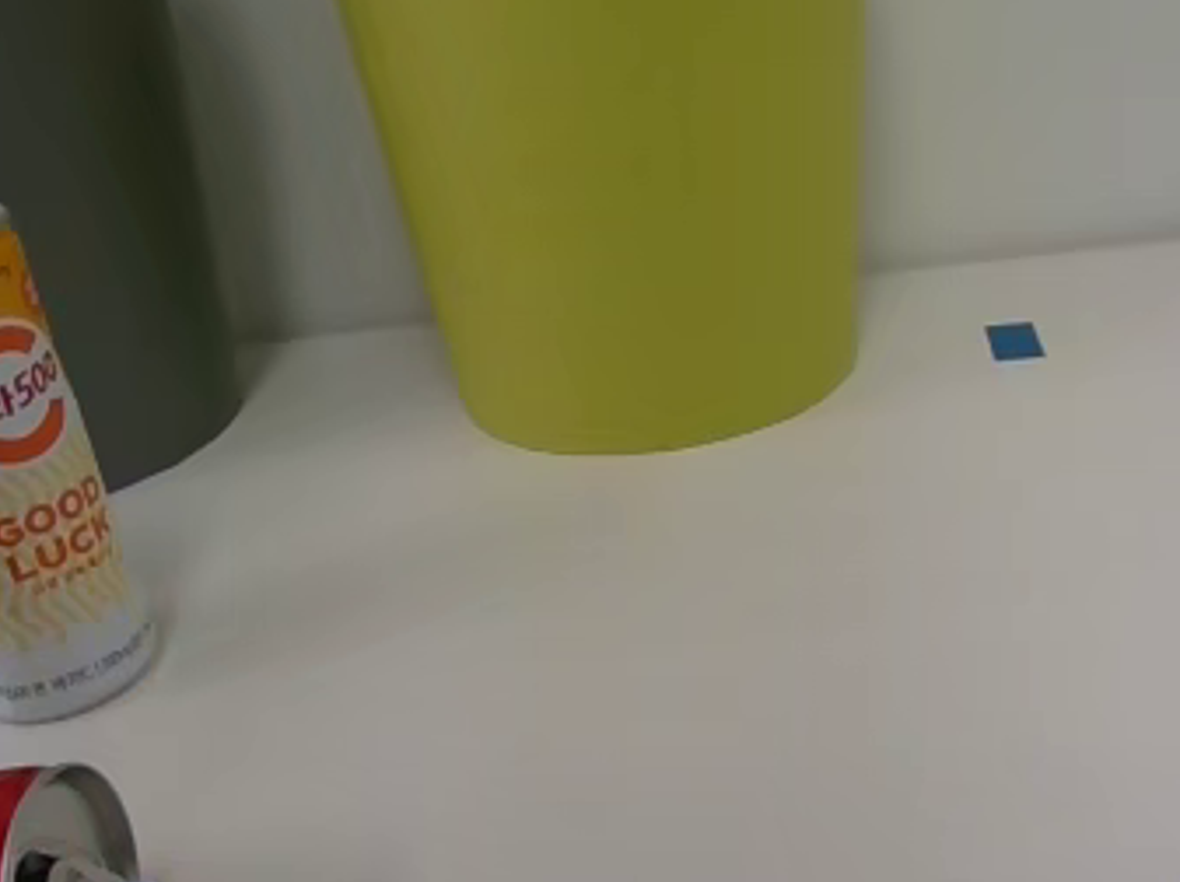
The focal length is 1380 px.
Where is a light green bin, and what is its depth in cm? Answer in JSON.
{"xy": [611, 47], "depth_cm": 42.1}
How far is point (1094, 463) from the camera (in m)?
0.442
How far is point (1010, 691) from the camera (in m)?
0.340
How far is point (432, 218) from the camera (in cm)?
47.7
